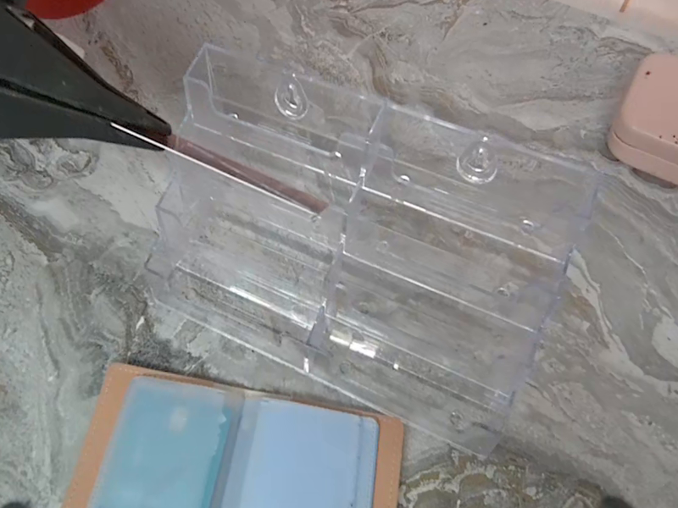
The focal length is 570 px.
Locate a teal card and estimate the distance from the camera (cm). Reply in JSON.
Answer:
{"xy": [142, 493], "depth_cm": 28.1}

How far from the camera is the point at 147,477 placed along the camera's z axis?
0.285m

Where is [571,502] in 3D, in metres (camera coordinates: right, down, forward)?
(0.111, 0.110, 0.287)

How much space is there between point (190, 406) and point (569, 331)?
0.209 meters

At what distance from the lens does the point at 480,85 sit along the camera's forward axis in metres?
0.402

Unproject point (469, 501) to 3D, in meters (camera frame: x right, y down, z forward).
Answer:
(0.062, 0.111, 0.288)

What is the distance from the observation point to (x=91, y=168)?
0.375 m

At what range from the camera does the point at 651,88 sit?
35.8 centimetres

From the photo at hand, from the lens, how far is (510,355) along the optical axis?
0.318m

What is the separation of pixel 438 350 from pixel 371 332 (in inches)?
1.49

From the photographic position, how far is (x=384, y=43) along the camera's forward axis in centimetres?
42.1

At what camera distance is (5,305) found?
0.333m

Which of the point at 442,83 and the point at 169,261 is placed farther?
the point at 442,83

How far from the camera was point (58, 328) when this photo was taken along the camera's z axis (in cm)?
32.7

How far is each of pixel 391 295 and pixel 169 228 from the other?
5.64 inches

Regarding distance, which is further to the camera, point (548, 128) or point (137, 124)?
point (548, 128)

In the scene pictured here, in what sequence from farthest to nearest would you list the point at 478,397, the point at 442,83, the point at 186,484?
the point at 442,83
the point at 478,397
the point at 186,484

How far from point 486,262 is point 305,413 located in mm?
134
